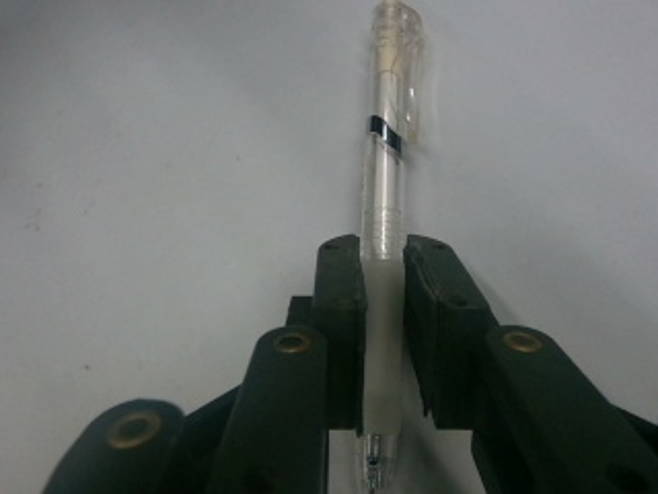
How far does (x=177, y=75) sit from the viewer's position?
0.154 metres

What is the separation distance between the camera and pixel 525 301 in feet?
0.359

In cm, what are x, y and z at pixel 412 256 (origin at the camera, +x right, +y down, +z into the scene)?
(1.7, 0.2, 9.0)

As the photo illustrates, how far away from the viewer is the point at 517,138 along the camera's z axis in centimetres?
12.6

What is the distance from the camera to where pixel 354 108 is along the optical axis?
0.138 metres

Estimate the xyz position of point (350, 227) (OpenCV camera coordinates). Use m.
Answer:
(0.006, -0.005, 0.114)

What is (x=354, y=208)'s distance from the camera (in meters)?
0.125

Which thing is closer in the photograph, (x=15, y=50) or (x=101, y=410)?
(x=101, y=410)

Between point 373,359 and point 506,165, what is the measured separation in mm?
70

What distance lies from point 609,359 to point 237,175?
0.360 feet

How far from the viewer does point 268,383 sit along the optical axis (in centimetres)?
6.0

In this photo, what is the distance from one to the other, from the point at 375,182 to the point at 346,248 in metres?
0.018

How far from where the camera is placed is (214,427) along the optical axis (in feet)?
0.212

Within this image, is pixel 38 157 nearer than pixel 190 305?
No

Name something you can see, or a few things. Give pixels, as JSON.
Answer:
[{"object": "clear pen", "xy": [385, 206]}]

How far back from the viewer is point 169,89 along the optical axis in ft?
0.498

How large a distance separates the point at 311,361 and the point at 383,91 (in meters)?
0.080
